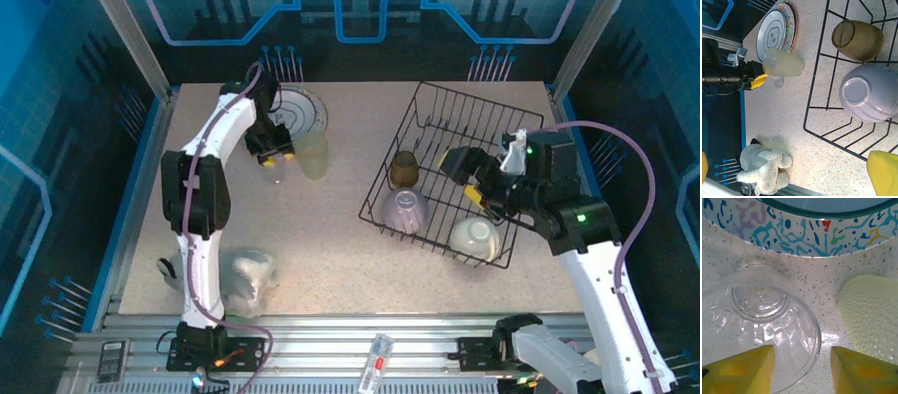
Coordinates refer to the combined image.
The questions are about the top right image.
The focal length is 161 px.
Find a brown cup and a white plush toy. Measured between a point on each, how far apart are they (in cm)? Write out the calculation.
Brown cup: at (859, 39), depth ≈ 27.5 cm
White plush toy: at (765, 166), depth ≈ 47.5 cm
Gap in the image plane ≈ 35.5 cm
Depth gap = 47.5 − 27.5 = 20.0 cm
Distance = √(gap in the image plane² + depth gap²) = √(35.5² + 20.0²) = 40.7 cm
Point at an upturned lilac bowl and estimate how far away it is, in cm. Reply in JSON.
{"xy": [873, 98], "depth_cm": 25.9}
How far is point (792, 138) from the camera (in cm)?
53.8
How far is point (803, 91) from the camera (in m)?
0.510
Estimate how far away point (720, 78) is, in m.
0.436
